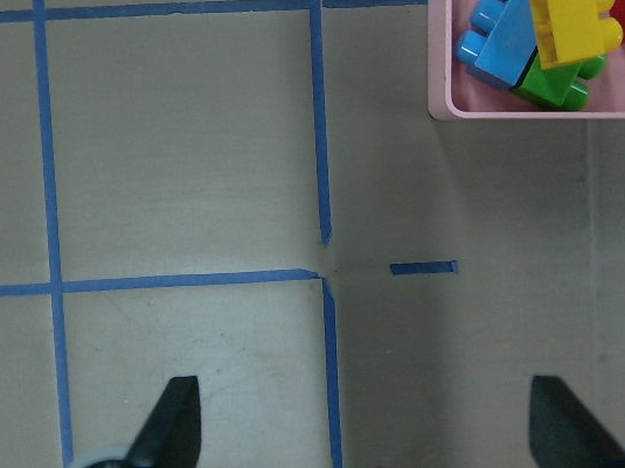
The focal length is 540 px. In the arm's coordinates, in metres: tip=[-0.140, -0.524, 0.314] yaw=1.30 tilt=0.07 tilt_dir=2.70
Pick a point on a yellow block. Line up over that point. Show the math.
Yellow block: at (569, 6)
Spot straight below the gripper: (337, 242)
Gap right in the picture: about 0.177 m
Gap up in the picture: about 0.186 m
Picture right, in the arm's axes = (cos(yaw), sin(yaw)) = (cos(1.30), sin(1.30)) = (0.267, 0.964)
Picture up, in the arm's axes = (-sin(yaw), cos(yaw)) = (-0.964, 0.267)
Move = gap right * picture right + gap up * picture up = 0.177 * (0.267, 0.964) + 0.186 * (-0.964, 0.267) = (-0.132, 0.220) m
Goal = tip + move = (-0.140, -0.524) + (-0.132, 0.220) = (-0.272, -0.304) m
Length of the move = sqrt((-0.132)^2 + 0.220^2) = 0.257 m
Lined up to begin with (within 0.02 m)? 0.257 >= 0.02, so no
